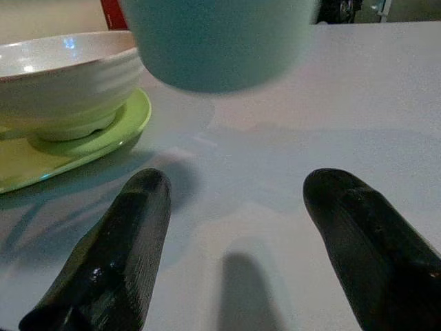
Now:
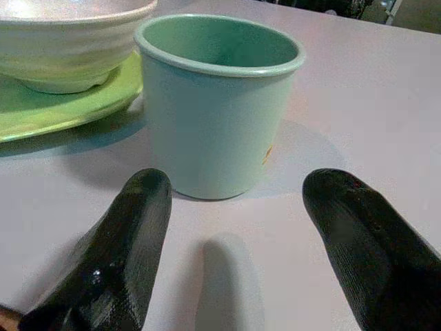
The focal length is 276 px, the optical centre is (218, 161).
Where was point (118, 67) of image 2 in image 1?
[124, 105]
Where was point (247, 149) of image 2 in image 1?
moved
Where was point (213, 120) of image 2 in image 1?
moved
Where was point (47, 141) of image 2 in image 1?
[61, 182]
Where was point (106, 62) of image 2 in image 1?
[106, 102]
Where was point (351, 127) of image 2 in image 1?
[354, 123]
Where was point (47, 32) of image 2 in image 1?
[48, 84]
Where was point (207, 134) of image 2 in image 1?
moved
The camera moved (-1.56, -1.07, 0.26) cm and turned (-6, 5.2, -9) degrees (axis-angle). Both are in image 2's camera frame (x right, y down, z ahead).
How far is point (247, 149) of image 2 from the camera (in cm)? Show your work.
In image 1: it moved, so can't triangulate
Depth ≈ 14.1 cm
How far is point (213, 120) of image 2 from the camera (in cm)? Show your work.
In image 1: it moved, so can't triangulate
Depth ≈ 12.4 cm
